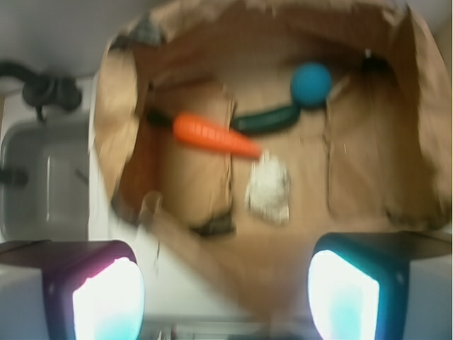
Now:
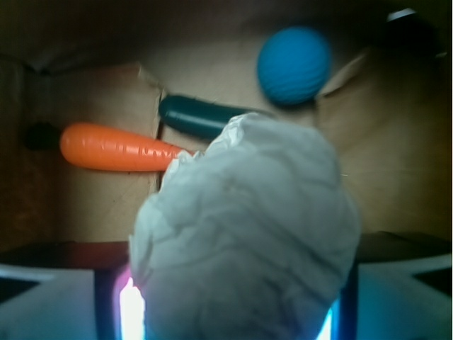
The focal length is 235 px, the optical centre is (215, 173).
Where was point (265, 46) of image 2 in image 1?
[296, 73]
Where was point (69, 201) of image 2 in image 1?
[167, 170]
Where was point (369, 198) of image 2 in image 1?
[361, 161]
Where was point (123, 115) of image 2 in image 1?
[206, 114]
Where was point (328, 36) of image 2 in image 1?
[331, 67]
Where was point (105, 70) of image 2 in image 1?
[195, 87]
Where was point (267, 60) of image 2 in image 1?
[298, 81]
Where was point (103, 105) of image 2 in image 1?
[193, 109]
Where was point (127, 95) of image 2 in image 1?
[209, 102]
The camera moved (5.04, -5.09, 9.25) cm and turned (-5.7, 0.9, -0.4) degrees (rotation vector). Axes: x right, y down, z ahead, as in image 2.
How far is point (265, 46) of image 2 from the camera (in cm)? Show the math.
Match in image 1: (296, 73)
Lens distortion: small
Without the rotation = (296, 73) rotated by (5.7, -0.9, 0.4) degrees = (297, 45)
Disparity in x = 297 - 265 = 32 px
Pixels from centre = 297 - 215 = 82 px
Depth = (focal length × move right - pixels from centre × move ahead) / disparity = (235 × 5.04 - 82 × 9.25) / 32 = (1184.4 - 758.5) / 32 = 425.9 / 32 = 13.3 cm
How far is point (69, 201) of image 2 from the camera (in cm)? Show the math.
Match in image 1: (167, 170)
Lens distortion: too large to triangulate
Estimated depth ≈ 16.9 cm
